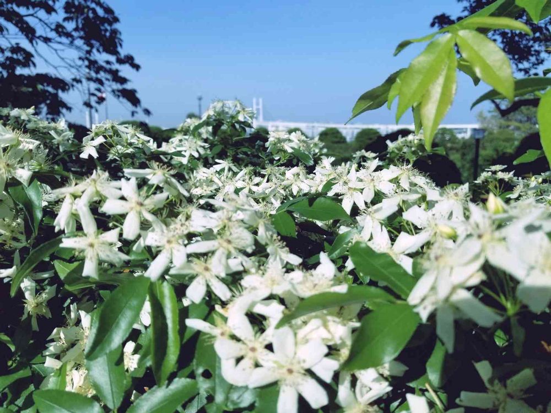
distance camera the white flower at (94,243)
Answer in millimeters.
Close to 411 millimeters.
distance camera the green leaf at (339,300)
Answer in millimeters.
Close to 382 millimeters.
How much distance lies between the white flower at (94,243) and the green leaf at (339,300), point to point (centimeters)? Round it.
Roughly 15 centimeters.
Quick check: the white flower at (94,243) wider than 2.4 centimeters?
Yes.
